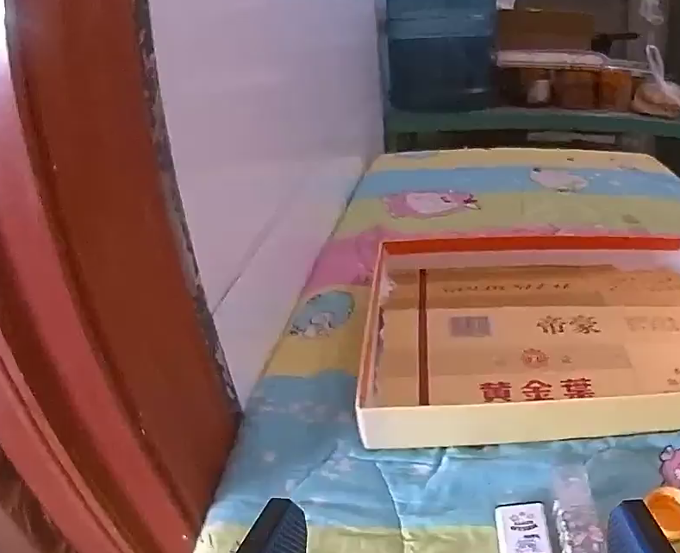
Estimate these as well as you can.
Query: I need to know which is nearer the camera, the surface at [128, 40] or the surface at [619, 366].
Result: surface at [128, 40]
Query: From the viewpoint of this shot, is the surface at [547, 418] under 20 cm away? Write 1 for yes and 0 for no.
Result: 0
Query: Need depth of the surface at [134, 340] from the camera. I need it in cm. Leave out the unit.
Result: 25.5
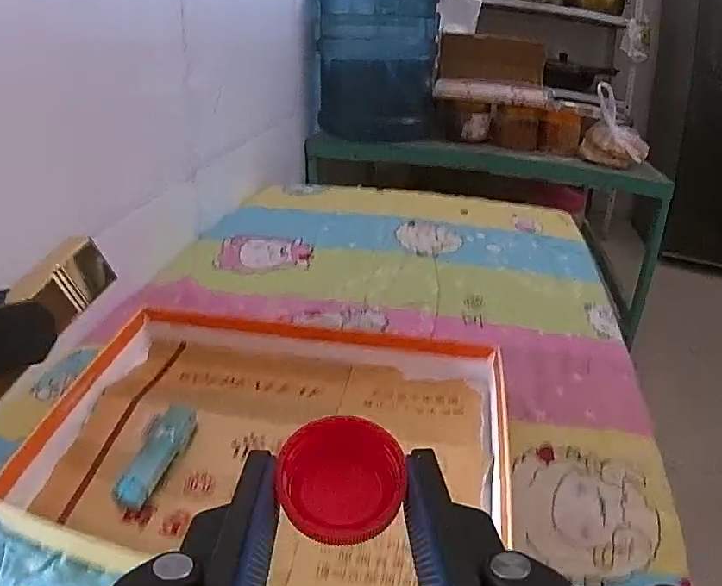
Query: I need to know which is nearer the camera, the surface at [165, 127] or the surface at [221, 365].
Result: surface at [221, 365]
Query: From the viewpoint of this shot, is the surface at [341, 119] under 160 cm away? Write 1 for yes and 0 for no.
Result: 1
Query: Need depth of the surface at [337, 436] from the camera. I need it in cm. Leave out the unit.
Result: 12.2
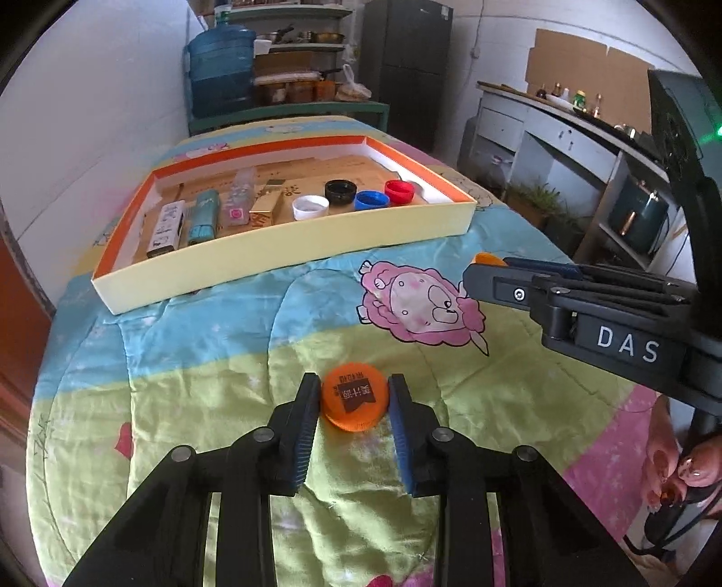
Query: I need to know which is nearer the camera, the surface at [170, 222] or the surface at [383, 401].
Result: surface at [383, 401]
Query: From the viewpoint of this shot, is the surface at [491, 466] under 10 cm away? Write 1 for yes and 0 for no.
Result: 1
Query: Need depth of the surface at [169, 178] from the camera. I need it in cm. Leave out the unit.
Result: 27.0
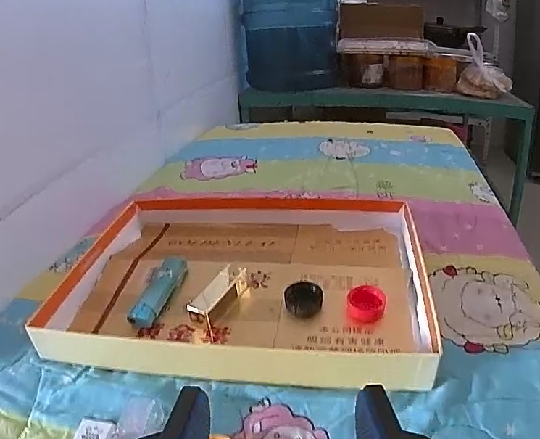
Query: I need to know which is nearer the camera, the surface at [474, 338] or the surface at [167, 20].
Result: surface at [474, 338]
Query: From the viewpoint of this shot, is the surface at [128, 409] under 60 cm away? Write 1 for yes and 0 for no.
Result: 1
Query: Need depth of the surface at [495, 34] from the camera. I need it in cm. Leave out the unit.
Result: 188.6
